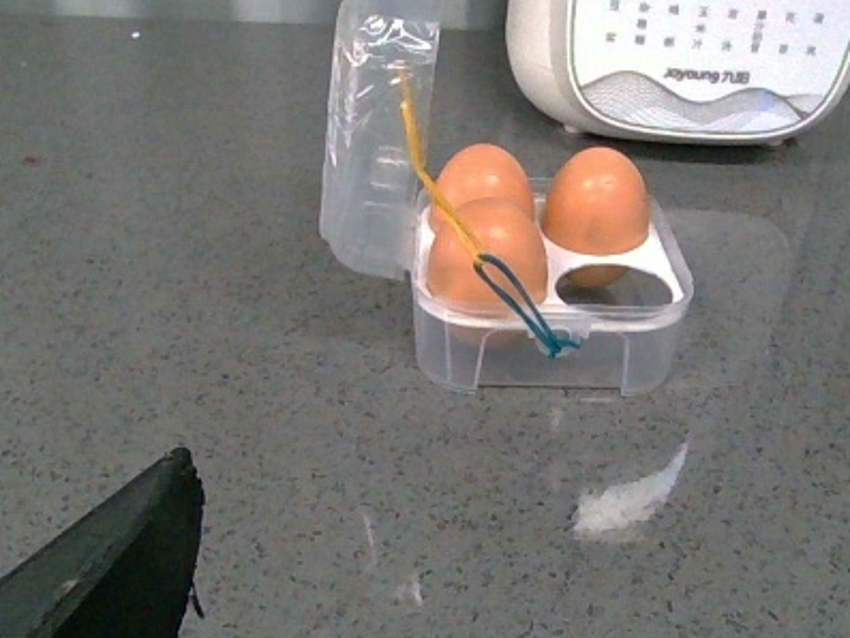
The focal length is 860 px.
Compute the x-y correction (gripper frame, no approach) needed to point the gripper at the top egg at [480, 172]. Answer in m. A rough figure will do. left: 0.01 m, down: 0.05 m
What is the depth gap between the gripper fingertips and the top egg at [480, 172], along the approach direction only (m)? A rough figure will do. 0.23 m
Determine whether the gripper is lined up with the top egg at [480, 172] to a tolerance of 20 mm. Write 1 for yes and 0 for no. 0
